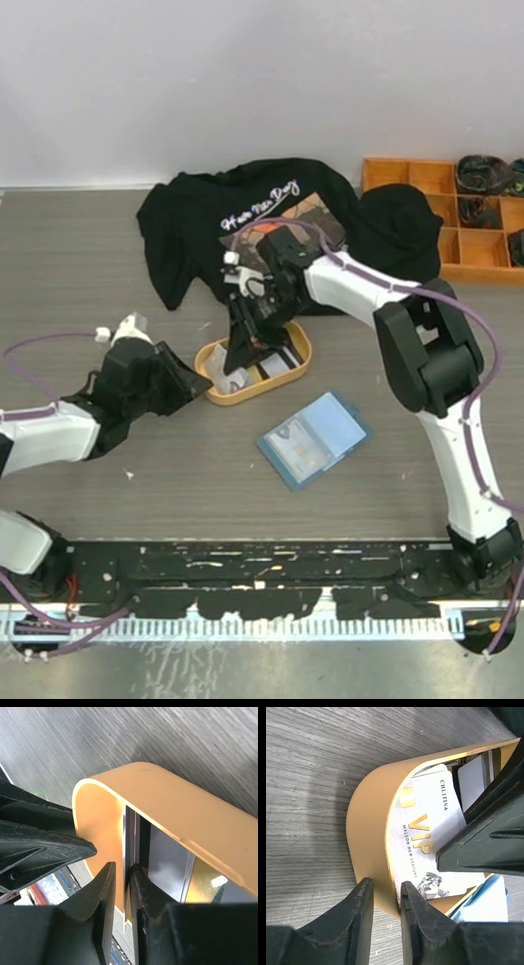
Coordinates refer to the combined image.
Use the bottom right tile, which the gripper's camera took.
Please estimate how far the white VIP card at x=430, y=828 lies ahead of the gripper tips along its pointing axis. 36 mm.
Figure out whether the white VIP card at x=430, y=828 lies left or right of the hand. Right.
